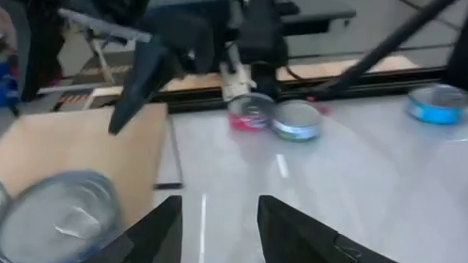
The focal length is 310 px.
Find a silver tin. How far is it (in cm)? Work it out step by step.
Position in the image: (298, 117)
Edge pixels: (273, 120), (320, 120)
Size in pixels = 320 − 273 = 47 px
Physical size ≈ 8.0 cm
Depth = focal length × physical size / size in pixels = 310 × 8.0 / 47 = 52.8 cm
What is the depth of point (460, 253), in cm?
34.5
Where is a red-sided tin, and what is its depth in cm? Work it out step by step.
Position in the image: (252, 105)
Edge pixels: (228, 111), (272, 111)
Size in pixels = 272 − 228 = 44 px
Physical size ≈ 8.0 cm
Depth = focal length × physical size / size in pixels = 310 × 8.0 / 44 = 56.4 cm
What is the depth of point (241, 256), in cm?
37.4
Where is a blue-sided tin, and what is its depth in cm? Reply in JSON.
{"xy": [57, 229], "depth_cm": 20.9}
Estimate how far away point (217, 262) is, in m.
0.37
